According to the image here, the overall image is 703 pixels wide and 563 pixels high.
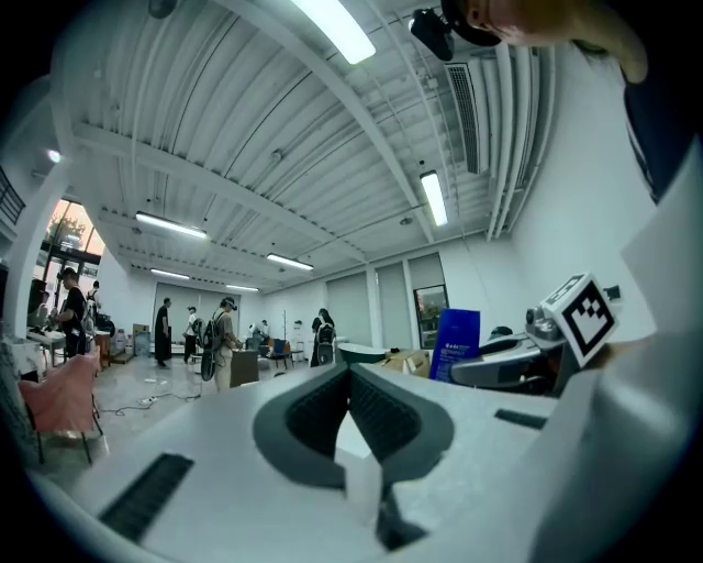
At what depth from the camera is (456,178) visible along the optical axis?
72.68 inches

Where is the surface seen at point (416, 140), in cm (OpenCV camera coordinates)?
(71.8, -152.6, 138.9)

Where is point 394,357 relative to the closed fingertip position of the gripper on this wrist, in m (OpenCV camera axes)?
(0.629, 1.027, 2.080)

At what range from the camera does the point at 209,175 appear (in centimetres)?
142.8

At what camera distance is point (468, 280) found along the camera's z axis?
3011 millimetres

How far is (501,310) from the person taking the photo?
2.515 m

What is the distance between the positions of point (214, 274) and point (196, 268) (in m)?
0.602

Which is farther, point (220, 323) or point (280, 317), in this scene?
point (280, 317)

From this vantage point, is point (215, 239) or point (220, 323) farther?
point (215, 239)

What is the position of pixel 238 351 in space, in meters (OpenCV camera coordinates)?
(-1.815, 1.136, 2.300)

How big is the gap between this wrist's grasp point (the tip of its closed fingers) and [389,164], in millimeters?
1949

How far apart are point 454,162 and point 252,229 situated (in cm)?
337.8

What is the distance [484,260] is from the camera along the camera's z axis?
2854 mm

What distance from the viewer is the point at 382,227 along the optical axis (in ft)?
10.191

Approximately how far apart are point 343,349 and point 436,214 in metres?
3.254

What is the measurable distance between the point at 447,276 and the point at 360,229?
7.071 feet

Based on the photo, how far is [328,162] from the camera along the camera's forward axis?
1.676 metres

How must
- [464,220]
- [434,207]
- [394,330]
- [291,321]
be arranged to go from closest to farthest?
[434,207] → [464,220] → [394,330] → [291,321]

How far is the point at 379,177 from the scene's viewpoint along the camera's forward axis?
194.9cm

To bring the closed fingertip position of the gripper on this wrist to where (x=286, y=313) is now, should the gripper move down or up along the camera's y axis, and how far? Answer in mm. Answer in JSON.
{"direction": "down", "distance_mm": 1123}

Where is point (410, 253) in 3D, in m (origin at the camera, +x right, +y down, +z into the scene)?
(1.479, -0.701, 3.902)

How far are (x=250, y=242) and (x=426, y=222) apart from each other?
3.503 meters

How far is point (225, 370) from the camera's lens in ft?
6.490

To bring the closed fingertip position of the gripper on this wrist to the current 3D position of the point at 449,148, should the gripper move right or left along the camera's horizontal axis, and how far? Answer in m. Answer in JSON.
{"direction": "right", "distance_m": 1.146}

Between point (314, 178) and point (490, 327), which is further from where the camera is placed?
point (490, 327)

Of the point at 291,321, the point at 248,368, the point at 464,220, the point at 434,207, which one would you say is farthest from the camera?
the point at 291,321

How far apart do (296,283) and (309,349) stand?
92.92 inches
